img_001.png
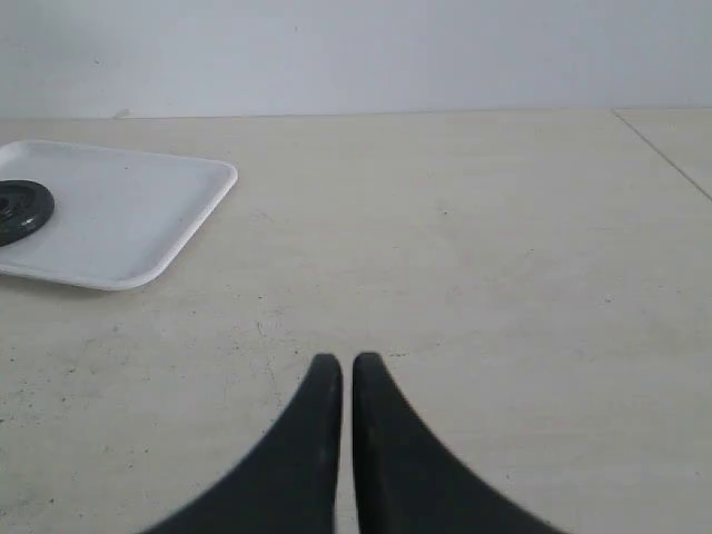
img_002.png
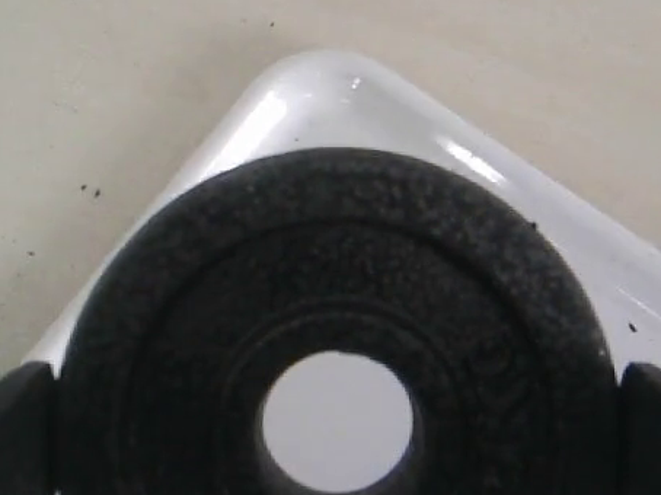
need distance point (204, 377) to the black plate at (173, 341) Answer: Looks like 0.3 inches.
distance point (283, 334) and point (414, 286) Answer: Approximately 0.8 inches.
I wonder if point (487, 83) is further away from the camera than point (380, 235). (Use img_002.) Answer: Yes
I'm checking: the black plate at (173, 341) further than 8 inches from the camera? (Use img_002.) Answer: No
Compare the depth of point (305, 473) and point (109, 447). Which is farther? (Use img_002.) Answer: Point (305, 473) lies farther out.
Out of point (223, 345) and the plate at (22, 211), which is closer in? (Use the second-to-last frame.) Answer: Point (223, 345), I think.
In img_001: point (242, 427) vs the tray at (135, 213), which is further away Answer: The more distant is the tray at (135, 213).
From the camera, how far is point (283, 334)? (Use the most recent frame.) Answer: 4.2 inches from the camera.
